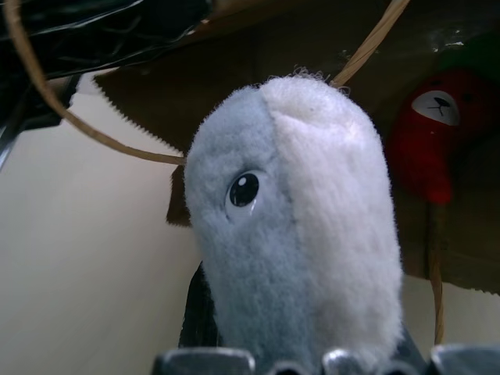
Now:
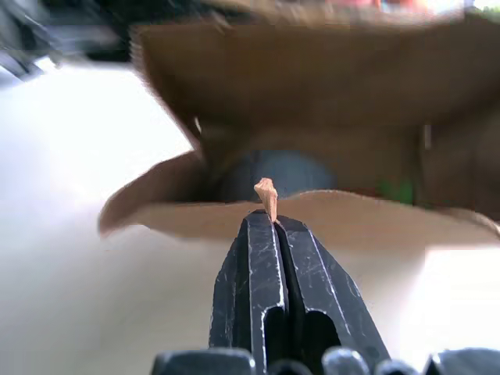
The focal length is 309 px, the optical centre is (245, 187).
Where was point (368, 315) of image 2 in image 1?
on the gripper
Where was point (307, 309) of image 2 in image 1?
on the gripper
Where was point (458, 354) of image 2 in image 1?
on the gripper
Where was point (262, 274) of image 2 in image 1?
moved
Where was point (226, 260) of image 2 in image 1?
on the gripper
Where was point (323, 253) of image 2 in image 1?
on the gripper
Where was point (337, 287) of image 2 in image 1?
on the gripper
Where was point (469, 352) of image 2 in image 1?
on the gripper
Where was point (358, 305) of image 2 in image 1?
on the gripper
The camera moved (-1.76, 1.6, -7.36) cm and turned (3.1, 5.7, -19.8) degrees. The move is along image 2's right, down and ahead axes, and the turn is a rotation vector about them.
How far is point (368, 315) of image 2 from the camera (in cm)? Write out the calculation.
In image 1: it moves with the camera, so can't triangulate
Depth: about 5.8 cm
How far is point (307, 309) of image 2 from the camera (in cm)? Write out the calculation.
In image 1: it moves with the camera, so can't triangulate
Depth: about 5.6 cm
